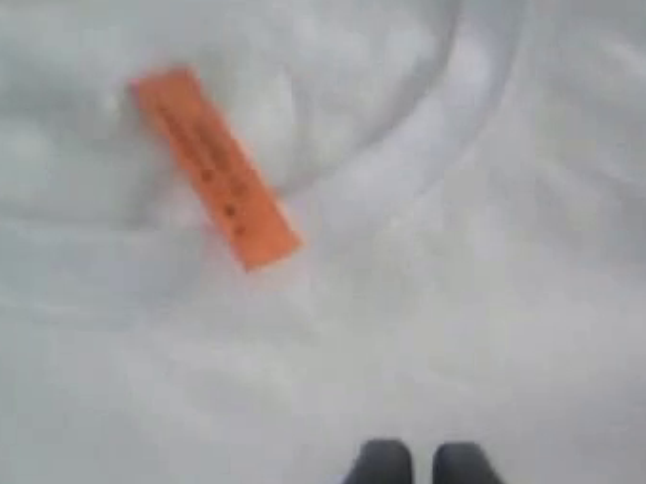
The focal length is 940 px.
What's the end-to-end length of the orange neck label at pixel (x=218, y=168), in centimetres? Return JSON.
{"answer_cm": 5.1}

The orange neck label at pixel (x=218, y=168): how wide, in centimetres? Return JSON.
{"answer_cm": 1.4}

